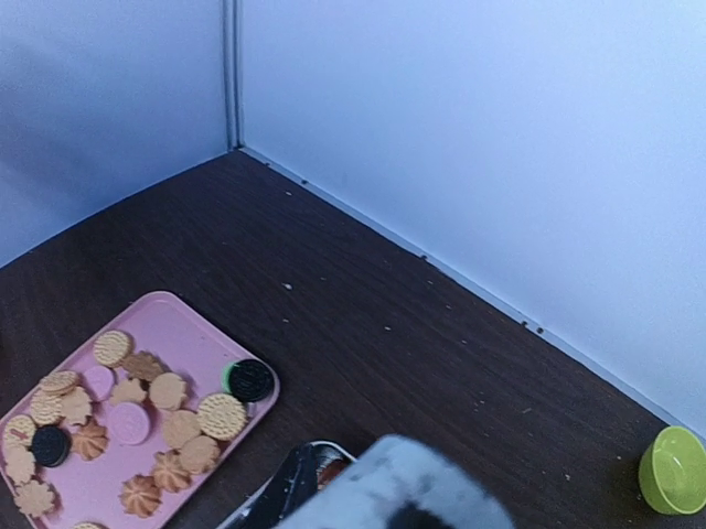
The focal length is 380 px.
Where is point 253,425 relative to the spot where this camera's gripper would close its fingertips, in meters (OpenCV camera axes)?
(-0.103, 0.104, 0.236)

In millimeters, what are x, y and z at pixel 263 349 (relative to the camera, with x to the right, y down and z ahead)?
(-108, 100, 406)

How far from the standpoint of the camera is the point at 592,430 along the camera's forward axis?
363 mm

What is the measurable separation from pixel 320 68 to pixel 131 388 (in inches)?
20.31

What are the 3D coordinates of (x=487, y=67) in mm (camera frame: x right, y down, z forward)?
(149, -225, 378)

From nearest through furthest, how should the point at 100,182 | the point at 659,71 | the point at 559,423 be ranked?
the point at 659,71
the point at 559,423
the point at 100,182

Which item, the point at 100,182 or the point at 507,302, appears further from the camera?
the point at 100,182

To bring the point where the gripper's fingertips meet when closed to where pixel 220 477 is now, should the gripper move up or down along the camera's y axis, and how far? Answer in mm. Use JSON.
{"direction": "down", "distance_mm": 148}

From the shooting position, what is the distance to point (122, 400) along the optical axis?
1.026ft

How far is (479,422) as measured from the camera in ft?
1.203

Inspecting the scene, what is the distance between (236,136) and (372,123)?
1.214 feet

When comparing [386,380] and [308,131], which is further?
[308,131]

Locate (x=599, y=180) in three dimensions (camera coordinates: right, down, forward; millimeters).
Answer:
(269, -91, 352)

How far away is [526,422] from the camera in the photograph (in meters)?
0.370

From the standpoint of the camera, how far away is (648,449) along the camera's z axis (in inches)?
12.29

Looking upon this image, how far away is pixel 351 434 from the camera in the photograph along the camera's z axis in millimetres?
346

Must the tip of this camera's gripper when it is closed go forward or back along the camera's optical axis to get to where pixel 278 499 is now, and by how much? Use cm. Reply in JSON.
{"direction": "back", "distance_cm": 2.4}

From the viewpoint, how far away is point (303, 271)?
501 mm

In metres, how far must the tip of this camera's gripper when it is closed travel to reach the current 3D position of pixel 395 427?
0.292

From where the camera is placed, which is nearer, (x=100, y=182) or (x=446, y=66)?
(x=446, y=66)

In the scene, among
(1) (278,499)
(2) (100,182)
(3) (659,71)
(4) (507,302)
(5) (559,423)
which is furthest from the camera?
(2) (100,182)

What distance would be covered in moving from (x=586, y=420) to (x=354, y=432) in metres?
0.285

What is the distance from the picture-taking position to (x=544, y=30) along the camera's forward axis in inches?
12.28

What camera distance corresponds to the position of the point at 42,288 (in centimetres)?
40.8

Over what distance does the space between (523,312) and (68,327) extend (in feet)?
2.054

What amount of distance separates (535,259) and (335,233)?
292mm

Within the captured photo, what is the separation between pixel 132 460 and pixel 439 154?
51.1cm
